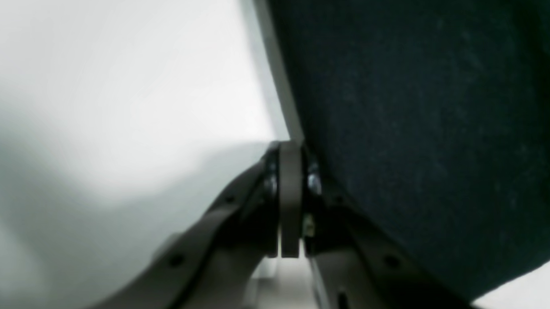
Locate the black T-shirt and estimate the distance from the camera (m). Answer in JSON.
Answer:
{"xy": [441, 128], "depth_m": 0.131}

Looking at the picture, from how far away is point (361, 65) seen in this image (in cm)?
12.8

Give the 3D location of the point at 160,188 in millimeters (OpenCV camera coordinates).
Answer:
(-52, 16, 125)

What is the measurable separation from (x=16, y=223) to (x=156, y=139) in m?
0.076

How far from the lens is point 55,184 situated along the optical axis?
0.416 ft

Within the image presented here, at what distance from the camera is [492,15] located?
12.9cm

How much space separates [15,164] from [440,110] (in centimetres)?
20.1

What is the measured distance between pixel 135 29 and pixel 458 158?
165 mm

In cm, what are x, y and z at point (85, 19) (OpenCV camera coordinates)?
(-8.3, -5.9, 12.3)

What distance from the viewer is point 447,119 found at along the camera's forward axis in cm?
13.1

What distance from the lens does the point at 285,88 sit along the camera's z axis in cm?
12.6

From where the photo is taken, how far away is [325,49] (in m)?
0.126

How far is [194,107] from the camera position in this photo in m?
0.125

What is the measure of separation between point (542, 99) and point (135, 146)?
0.200 m

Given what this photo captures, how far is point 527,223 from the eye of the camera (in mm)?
131
